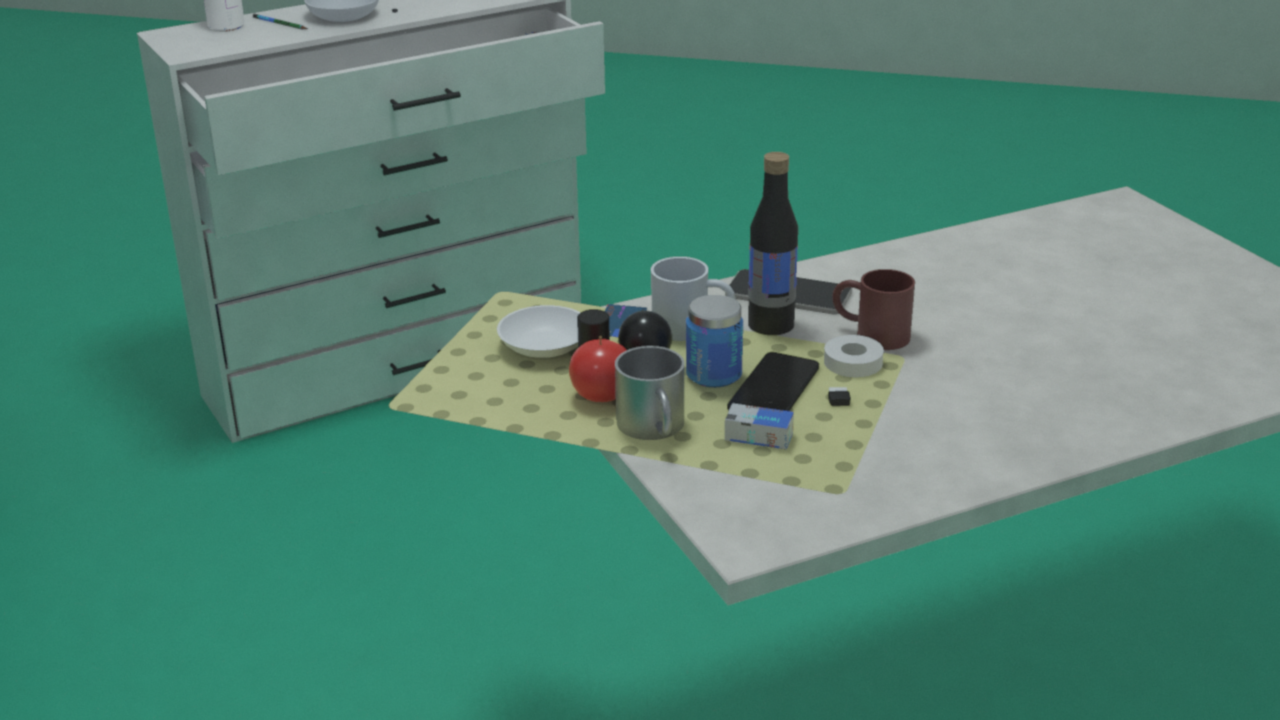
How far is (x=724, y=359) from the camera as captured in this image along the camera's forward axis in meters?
1.852

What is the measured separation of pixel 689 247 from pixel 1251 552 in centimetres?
147.7

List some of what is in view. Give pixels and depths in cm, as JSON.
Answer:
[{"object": "box", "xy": [759, 426], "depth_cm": 175.1}, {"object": "plug", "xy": [839, 396], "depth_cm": 183.5}]

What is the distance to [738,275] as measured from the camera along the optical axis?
2118 millimetres

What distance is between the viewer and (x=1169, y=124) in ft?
13.874

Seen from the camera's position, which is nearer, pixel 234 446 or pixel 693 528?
pixel 693 528

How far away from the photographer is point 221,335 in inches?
110.82

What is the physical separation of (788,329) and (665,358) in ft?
0.814

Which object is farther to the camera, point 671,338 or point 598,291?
point 598,291

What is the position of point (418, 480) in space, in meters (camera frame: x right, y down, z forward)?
(-0.394, 0.214, 2.783)

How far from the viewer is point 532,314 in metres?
2.002

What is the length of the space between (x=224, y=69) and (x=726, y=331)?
1.226m

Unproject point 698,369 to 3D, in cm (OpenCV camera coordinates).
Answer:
(7.0, 1.1, 186.5)

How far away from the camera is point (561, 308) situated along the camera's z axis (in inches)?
78.78

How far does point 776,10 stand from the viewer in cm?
461.3

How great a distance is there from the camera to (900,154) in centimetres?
406.9

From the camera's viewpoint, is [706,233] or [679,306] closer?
[679,306]

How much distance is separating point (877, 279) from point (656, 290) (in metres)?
0.279
